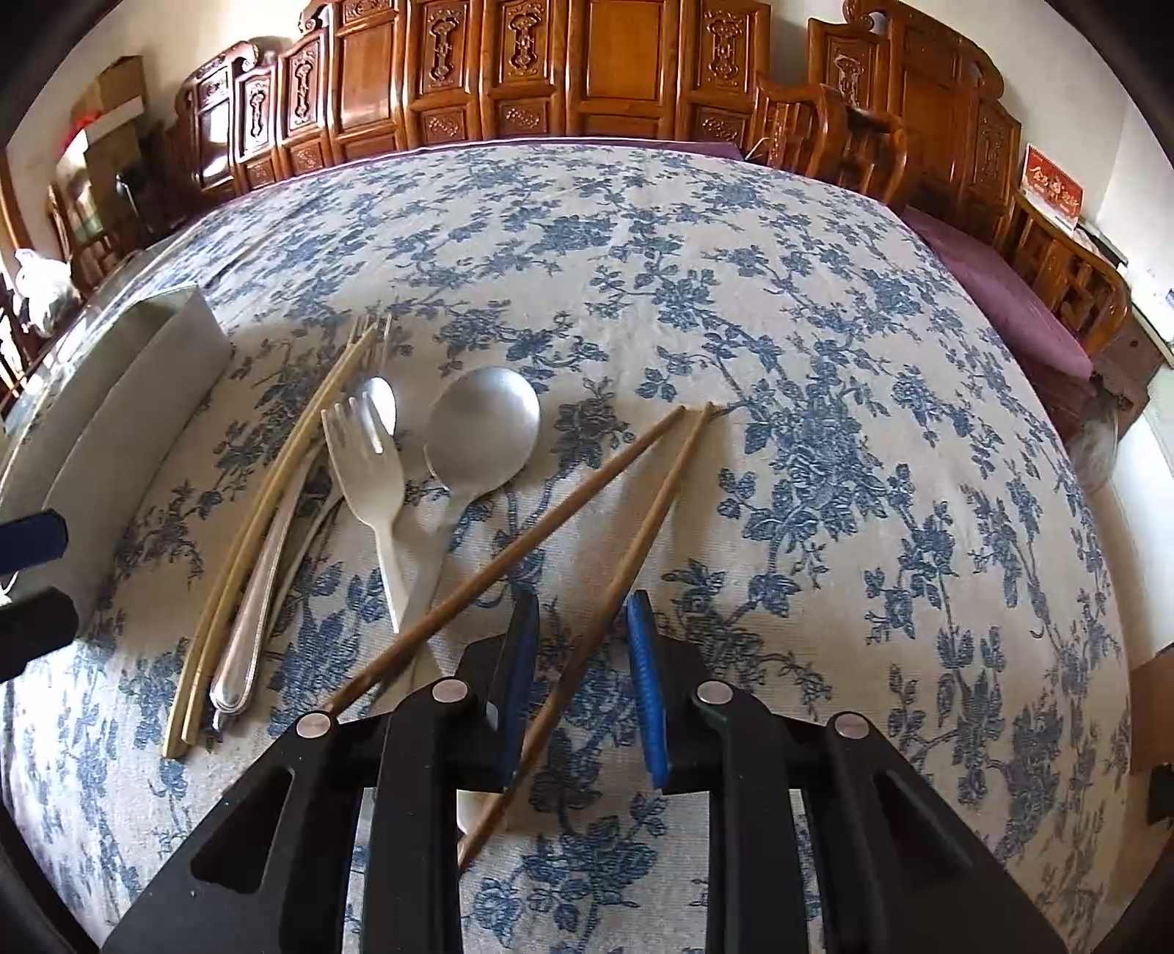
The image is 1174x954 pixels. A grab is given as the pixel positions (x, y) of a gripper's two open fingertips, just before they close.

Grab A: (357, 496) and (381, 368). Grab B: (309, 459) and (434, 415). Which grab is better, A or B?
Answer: B

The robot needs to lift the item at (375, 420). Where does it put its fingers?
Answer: [[314, 465], [428, 433]]

